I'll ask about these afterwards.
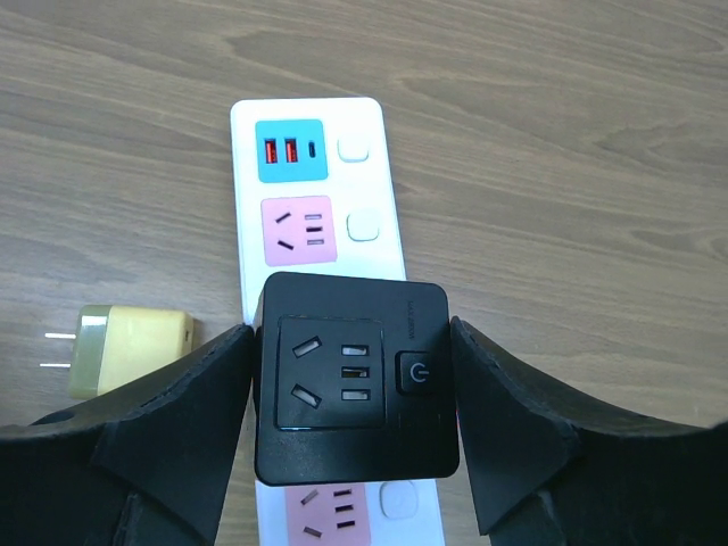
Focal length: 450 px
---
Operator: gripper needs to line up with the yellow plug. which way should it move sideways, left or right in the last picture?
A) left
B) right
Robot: A
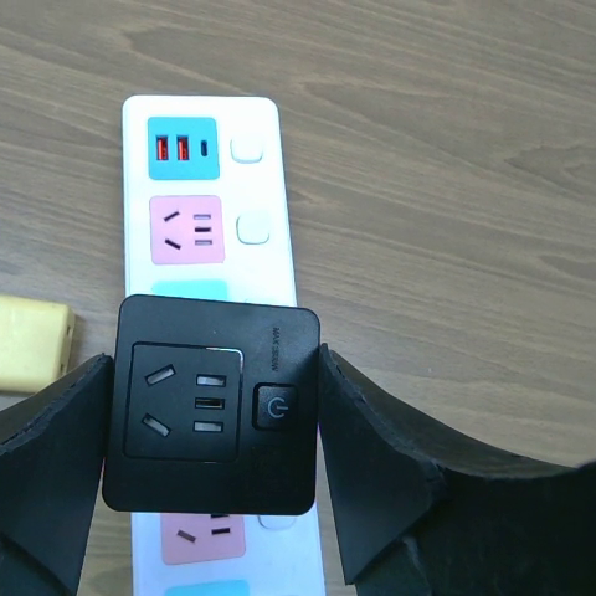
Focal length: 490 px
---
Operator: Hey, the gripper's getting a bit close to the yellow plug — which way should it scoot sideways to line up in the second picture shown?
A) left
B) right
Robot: A
